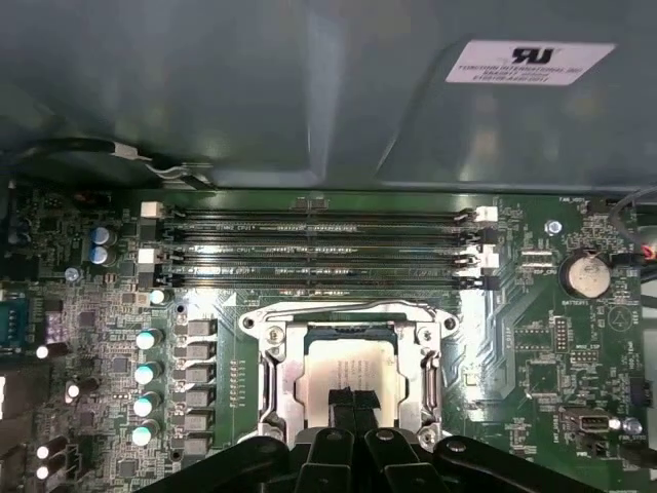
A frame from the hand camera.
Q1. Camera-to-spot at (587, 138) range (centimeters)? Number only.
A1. 13.2

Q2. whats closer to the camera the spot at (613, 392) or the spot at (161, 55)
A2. spot at (161, 55)

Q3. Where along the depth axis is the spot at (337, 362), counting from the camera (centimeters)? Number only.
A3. 18.4

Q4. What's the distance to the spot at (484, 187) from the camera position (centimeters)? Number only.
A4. 19.4

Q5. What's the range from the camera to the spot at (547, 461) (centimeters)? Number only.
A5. 19.1

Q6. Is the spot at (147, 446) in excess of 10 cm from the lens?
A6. Yes.

